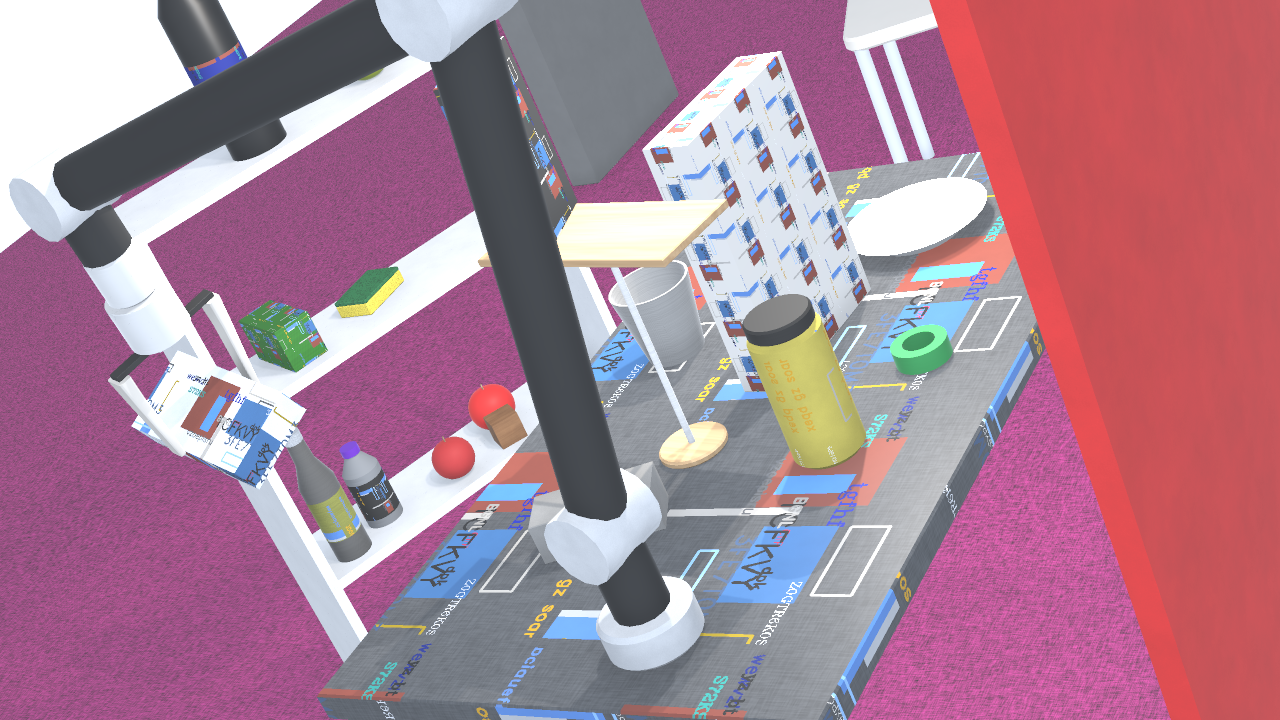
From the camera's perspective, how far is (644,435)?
188.5 cm

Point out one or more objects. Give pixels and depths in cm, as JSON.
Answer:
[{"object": "box", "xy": [767, 198], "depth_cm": 182.3}, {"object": "plate", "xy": [917, 217], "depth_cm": 205.3}]

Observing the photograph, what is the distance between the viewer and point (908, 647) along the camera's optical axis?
2860 millimetres

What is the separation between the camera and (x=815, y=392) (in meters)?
1.665

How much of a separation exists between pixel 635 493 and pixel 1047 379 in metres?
1.952

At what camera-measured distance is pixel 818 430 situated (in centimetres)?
168.1

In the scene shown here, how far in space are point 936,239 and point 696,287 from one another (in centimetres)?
28.1

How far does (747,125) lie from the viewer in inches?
70.86

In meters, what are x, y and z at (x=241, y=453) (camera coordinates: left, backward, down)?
(0.367, -1.778, 0.086)

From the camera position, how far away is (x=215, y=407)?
182.8 centimetres

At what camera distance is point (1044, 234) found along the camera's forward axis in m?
1.068

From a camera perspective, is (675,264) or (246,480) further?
(675,264)

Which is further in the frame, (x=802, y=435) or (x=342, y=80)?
(x=802, y=435)

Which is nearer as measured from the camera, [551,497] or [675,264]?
[551,497]

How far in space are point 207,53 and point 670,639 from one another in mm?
1512

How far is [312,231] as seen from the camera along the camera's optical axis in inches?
214.77

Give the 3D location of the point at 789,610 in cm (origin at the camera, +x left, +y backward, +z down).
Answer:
(-12.0, -154.9, 20.1)

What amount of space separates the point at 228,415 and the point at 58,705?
2.105 metres
